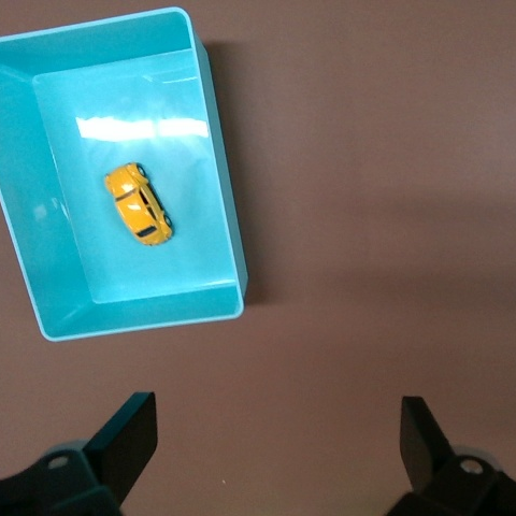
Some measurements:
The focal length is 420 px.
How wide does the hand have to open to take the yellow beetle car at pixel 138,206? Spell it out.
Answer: Forty-nine millimetres
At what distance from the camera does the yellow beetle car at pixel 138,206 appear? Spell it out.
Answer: Five hundred ten millimetres
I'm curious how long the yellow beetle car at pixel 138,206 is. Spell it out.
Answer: One hundred three millimetres
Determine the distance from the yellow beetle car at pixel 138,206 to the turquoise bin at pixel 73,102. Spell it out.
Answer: One hundred fifty-four millimetres
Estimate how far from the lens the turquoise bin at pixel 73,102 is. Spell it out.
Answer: Five hundred twelve millimetres
